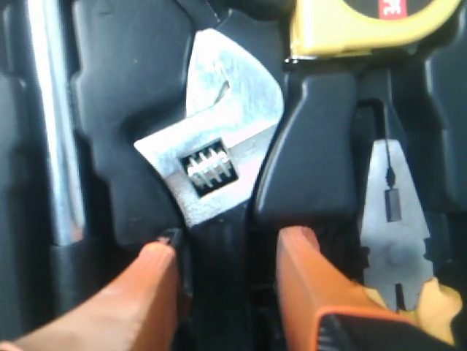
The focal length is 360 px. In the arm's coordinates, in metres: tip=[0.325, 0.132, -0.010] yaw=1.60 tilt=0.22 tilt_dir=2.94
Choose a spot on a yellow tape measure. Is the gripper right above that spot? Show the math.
Yellow tape measure: at (326, 27)
Going straight down, the gripper lands at: (231, 257)
Offset right in the image ≈ 0.025 m
Offset up in the image ≈ 0.073 m
Image right, in the arm's axes = (cos(yaw), sin(yaw)) = (cos(1.60), sin(1.60)) = (-0.029, 1.000)
Image up, in the arm's axes = (-sin(yaw), cos(yaw)) = (-1.000, -0.029)
Move = offset right × image right + offset up × image up = 0.025 × (-0.029, 1.000) + 0.073 × (-1.000, -0.029) = (-0.074, 0.023) m
Target = tip + move = (0.325, 0.132) + (-0.074, 0.023) = (0.251, 0.155) m
Length of the move = √((-0.074)² + 0.023²) = 0.077 m
Lined up (within 0.02 m)? 0.077 ≥ 0.02, so no
